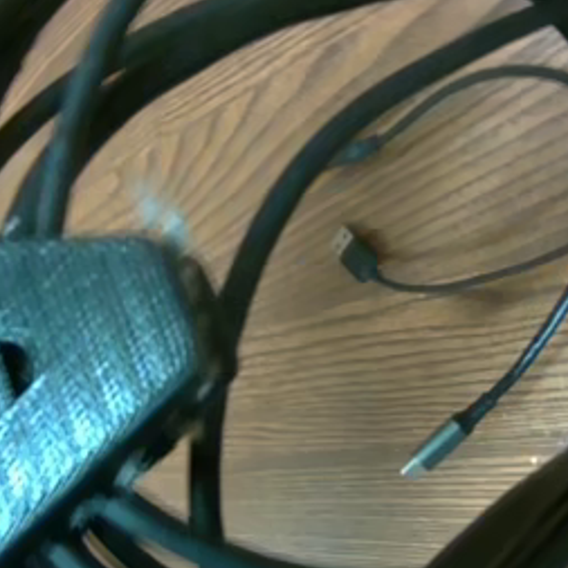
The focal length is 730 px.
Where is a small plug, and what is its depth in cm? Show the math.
Position in the image: (358, 257)
Endpoints: (337, 236), (376, 275)
Size in pixels = sqrt((376 - 337)**2 + (275 - 236)**2) = 55 px
Physical size ~ 2.8 cm
Distance = focal length * physical size / size in pixels = 730 * 2.8 / 55 = 37.2 cm
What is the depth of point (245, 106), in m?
0.379
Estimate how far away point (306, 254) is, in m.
0.375
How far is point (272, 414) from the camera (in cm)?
41.7
